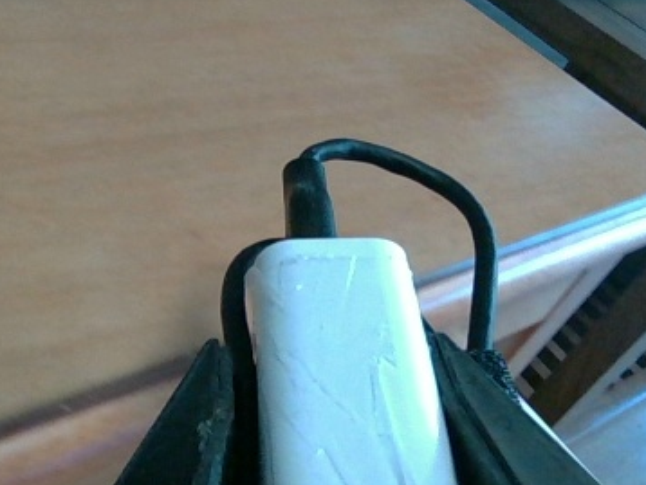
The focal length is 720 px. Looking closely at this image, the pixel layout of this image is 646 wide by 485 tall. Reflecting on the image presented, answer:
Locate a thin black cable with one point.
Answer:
[450, 197]

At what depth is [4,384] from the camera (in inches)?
6.13

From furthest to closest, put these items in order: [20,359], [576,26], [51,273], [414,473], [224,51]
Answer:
[576,26]
[224,51]
[51,273]
[20,359]
[414,473]

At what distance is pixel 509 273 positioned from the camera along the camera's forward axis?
25.9 cm

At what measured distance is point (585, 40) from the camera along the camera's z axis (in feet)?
1.88

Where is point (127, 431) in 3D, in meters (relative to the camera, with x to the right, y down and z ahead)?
(-0.047, 0.045, 0.169)

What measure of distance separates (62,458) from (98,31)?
0.630 ft

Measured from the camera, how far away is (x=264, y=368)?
8.2 centimetres

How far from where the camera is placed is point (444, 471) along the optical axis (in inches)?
2.95

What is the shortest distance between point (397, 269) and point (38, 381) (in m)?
0.10

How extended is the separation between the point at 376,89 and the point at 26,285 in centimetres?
19.5

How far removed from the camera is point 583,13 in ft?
1.91

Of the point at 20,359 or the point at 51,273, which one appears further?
the point at 51,273

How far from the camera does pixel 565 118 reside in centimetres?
36.4

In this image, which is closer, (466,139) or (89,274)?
(89,274)

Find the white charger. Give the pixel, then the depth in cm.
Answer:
(354,437), 7.5 cm

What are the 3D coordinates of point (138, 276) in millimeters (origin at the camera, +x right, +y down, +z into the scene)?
(-51, 9, 195)

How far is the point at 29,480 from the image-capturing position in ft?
0.50

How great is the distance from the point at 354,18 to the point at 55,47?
0.557 ft
